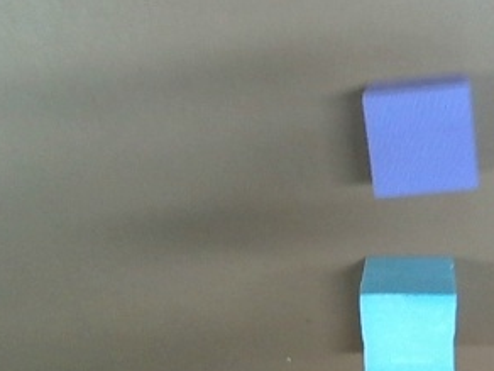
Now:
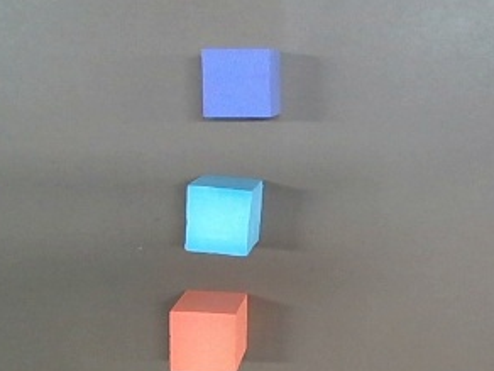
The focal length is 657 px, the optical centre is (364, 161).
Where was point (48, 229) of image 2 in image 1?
[160, 343]
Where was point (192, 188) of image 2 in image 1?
[366, 298]
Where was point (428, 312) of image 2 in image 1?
out of view
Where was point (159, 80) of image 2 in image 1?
[288, 132]
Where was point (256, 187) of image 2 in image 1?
[451, 283]
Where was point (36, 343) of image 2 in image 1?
out of view
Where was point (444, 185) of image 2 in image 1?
out of view
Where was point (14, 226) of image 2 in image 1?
[116, 342]
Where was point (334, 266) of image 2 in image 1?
out of view
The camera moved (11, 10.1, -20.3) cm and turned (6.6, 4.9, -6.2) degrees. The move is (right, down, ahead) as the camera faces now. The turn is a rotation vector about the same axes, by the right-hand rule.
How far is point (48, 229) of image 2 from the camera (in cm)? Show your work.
In image 1: (160, 343)
Lens distortion: small
Without the rotation = (160, 343) rotated by (-6.6, -4.9, 6.2) degrees = (63, 407)
Shift in y = 407 − 229 = 178 px
Pixels from centre = 407 − 161 = 246 px
Depth = (focal length × move down − pixels from centre × move ahead) ÷ shift = (657 × 10.1 − 246 × (-20.3)) ÷ 178 = (6635.7 − (-4993.8)) ÷ 178 = 11629.5 ÷ 178 = 65.3 cm
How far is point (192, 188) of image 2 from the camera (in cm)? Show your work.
In image 1: (366, 298)
Lens distortion: small
Without the rotation = (366, 298) rotated by (-6.6, -4.9, 6.2) degrees = (289, 376)
Shift in y = 376 − 188 = 188 px
Pixels from centre = 376 − 161 = 215 px
Depth = (focal length × move down − pixels from centre × move ahead) ÷ shift = (657 × 10.1 − 215 × (-20.3)) ÷ 188 = (6635.7 − (-4364.5)) ÷ 188 = 11000.2 ÷ 188 = 58.5 cm
